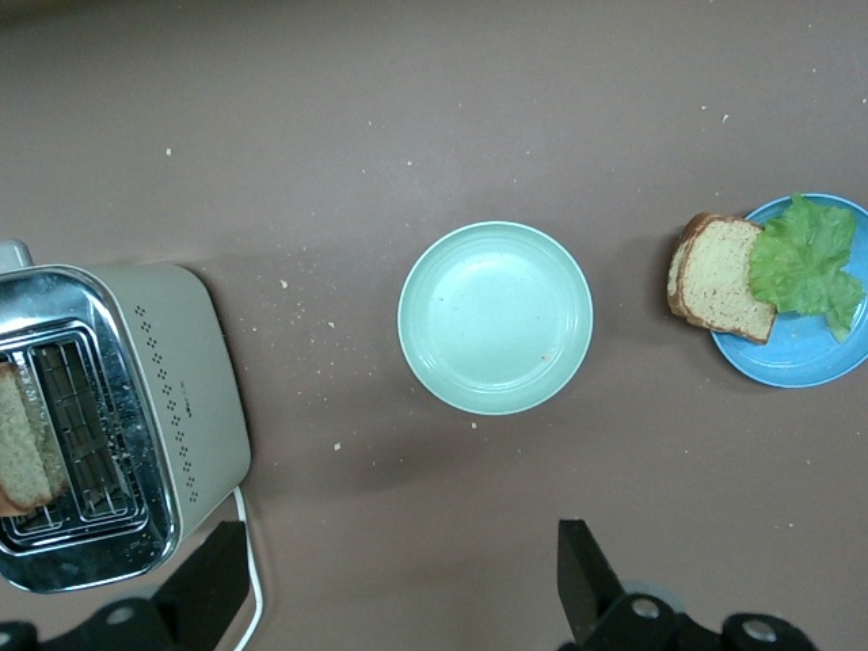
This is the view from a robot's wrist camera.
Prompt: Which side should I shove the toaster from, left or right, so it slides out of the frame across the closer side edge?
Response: right

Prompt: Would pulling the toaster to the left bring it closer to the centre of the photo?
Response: no

